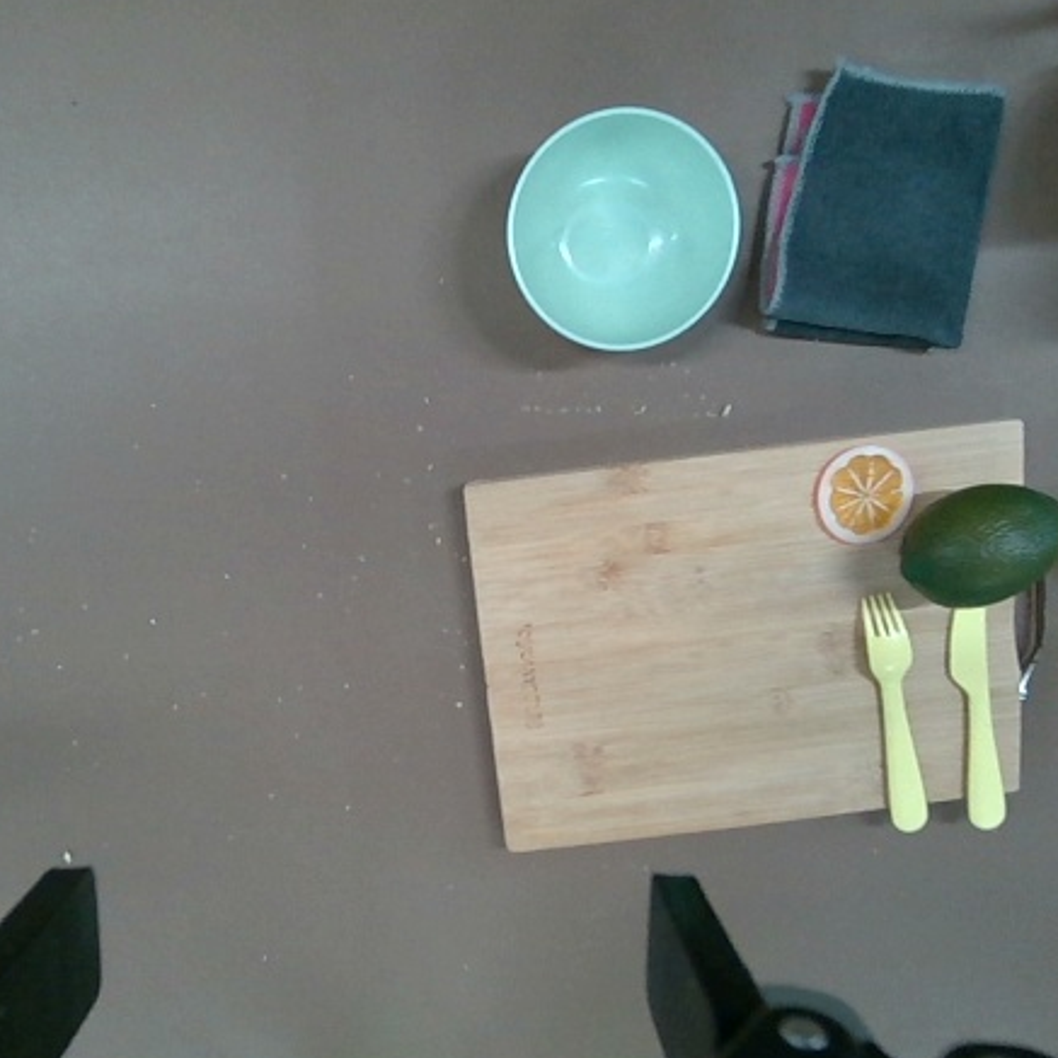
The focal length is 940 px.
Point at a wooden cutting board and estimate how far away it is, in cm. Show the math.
Position in the image: (683, 686)
Edges: (741, 451), (784, 819)
Size in pixels = √((784 − 741)² + (819 − 451)²) = 371 px
Physical size ≈ 23.5 cm
Distance = focal length × physical size / size in pixels = 940 × 23.5 / 371 = 59.5 cm
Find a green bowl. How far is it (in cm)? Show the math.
Position in the image: (623, 214)
Edges: (624, 107), (624, 349)
Size in pixels = 349 − 107 = 242 px
Physical size ≈ 12.2 cm
Distance = focal length × physical size / size in pixels = 940 × 12.2 / 242 = 47.4 cm
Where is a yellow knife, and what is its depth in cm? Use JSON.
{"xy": [967, 623], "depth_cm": 55.8}
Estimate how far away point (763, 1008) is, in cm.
11.3
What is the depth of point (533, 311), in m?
0.540
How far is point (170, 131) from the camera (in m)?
0.520
